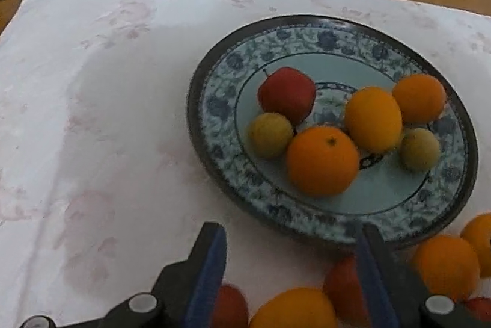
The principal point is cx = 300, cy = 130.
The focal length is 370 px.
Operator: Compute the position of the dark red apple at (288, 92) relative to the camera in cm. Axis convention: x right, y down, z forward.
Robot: [0.0, -2.4, 19.2]
